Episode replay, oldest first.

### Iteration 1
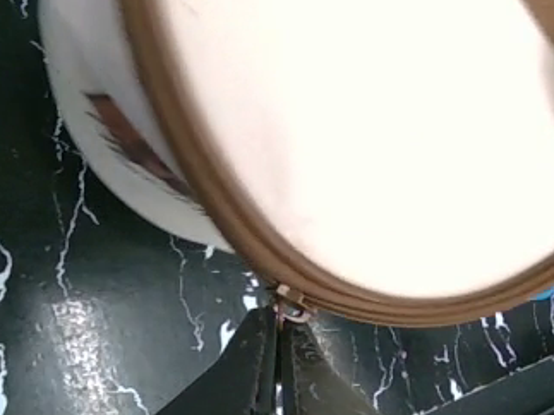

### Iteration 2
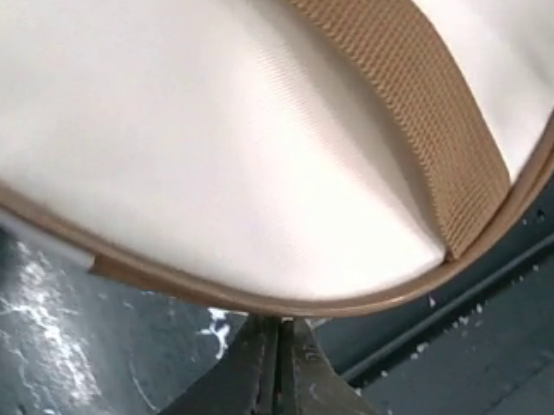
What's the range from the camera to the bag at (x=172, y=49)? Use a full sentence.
The camera sees the bag at (x=172, y=49) at a depth of 12.5 cm.
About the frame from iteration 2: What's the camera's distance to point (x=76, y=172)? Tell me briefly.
The z-distance from the camera to point (x=76, y=172) is 11.7 cm.
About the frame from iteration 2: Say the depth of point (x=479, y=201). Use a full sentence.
Seen from the camera, point (x=479, y=201) lies at a depth of 15.1 cm.
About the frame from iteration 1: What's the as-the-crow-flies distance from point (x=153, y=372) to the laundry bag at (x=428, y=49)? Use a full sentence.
The segment joining point (x=153, y=372) and the laundry bag at (x=428, y=49) has a length of 21.5 cm.
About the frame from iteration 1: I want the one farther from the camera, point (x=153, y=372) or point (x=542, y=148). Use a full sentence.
Of point (x=153, y=372) and point (x=542, y=148), the one sitting further away is point (x=153, y=372).
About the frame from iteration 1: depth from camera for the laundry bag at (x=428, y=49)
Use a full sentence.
The z-distance from the camera to the laundry bag at (x=428, y=49) is 14.8 cm.
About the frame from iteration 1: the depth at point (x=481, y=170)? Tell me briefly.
The distance between the lens and point (x=481, y=170) is 15.6 cm.
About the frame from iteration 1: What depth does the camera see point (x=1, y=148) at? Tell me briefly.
From the lens, point (x=1, y=148) is about 28.9 cm away.
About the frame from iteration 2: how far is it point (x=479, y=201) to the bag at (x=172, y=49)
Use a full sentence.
Between point (x=479, y=201) and the bag at (x=172, y=49), the distance is 7.5 cm.
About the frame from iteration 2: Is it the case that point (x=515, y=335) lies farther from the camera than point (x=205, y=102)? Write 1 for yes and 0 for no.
1
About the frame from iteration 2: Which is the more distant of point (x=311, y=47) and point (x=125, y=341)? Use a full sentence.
Between point (x=311, y=47) and point (x=125, y=341), the one lying at greater depth is point (x=125, y=341).
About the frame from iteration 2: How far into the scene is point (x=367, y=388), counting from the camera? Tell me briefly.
Measured from the camera, point (x=367, y=388) is 33.9 cm away.
